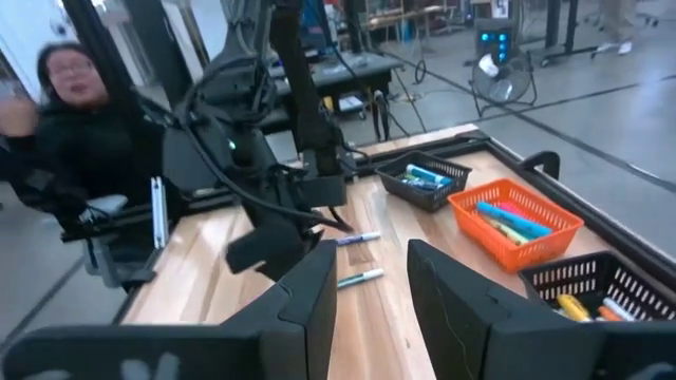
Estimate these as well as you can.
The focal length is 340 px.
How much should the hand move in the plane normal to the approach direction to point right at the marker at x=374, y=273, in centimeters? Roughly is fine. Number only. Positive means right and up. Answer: (+4, -23)
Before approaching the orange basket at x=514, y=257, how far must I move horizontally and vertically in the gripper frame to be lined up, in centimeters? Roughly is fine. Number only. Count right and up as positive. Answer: (+21, -17)
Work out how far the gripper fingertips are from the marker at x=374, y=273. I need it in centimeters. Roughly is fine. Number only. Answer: 41
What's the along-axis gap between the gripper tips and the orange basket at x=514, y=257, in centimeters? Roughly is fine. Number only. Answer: 28
